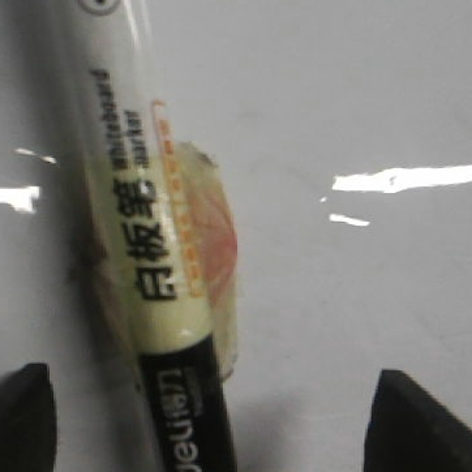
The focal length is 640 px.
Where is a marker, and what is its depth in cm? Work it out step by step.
Position in the image: (136, 187)
Opposite edges: (111, 260), (195, 241)
Span in the image = sqrt((195 - 111)**2 + (260 - 241)**2) = 86 px
True span ~ 1.5 cm
Distance from the camera = focal length * true span / span in the image = 640 * 1.5 / 86 = 11.2 cm
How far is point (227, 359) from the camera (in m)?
0.125
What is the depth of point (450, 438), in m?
0.090
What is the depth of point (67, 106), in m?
0.122
